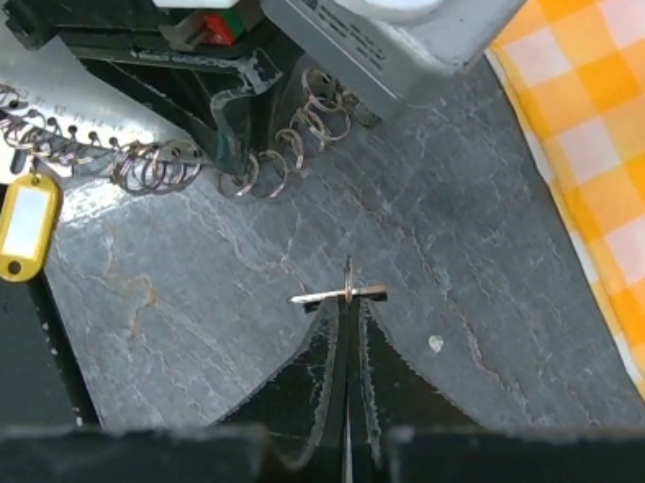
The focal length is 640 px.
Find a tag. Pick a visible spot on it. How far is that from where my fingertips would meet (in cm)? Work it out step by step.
Where the fingertips would meet: at (350, 314), depth ≈ 14.9 cm
Tag: at (28, 215), depth ≈ 28.2 cm
Forward = object depth - fingertip depth = 28.2 - 14.9 = 13.3 cm
Right of the fingertips ≈ -14.4 cm
Down from the fingertips ≈ -2.5 cm
Distance = √(forward² + right² + down²) = √(13.3² + (-14.4)² + (-2.5)²) = 19.8 cm
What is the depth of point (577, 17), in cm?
30.3
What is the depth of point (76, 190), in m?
0.287
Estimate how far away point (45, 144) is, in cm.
28.9
